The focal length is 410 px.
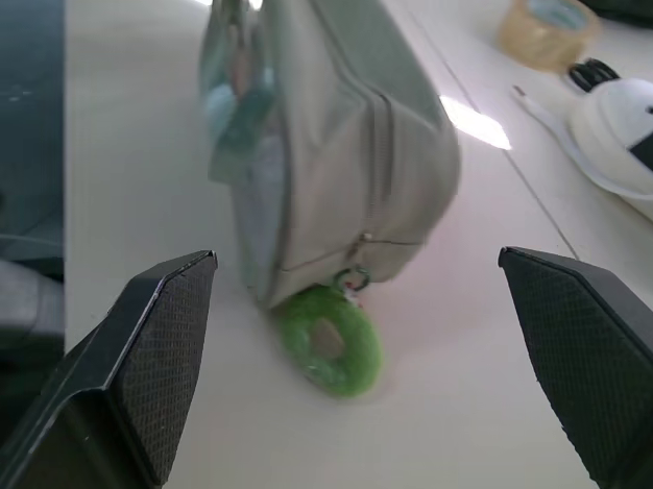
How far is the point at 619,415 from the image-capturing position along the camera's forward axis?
63 mm

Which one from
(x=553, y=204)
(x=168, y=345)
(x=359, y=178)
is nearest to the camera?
(x=168, y=345)

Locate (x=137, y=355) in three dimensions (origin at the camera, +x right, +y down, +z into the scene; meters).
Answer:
(-0.028, 0.016, 0.060)

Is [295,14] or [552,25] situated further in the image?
[552,25]

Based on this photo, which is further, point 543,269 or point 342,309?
point 342,309

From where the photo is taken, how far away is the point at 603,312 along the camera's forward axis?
0.067 meters

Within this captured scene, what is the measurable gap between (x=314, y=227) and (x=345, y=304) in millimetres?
80

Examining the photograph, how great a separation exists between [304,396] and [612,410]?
0.672 feet

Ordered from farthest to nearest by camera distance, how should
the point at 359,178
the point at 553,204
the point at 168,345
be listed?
the point at 553,204
the point at 359,178
the point at 168,345

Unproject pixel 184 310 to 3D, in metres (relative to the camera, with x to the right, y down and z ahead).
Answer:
(-0.027, 0.012, 0.078)

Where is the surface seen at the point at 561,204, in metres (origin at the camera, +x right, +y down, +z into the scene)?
(0.214, -0.036, 0.377)

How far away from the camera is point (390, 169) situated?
7.43 inches

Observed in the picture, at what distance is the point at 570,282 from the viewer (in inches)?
2.99

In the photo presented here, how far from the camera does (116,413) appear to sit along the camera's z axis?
0.056 metres

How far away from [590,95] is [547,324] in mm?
427

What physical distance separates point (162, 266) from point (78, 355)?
0.092 ft

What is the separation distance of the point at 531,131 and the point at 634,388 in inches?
16.53

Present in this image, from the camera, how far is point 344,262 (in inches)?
8.76

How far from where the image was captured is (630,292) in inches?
2.76

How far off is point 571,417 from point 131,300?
0.263 ft

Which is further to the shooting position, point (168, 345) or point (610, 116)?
point (610, 116)

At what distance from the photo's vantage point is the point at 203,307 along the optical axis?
0.092m

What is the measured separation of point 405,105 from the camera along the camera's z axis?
0.186 m
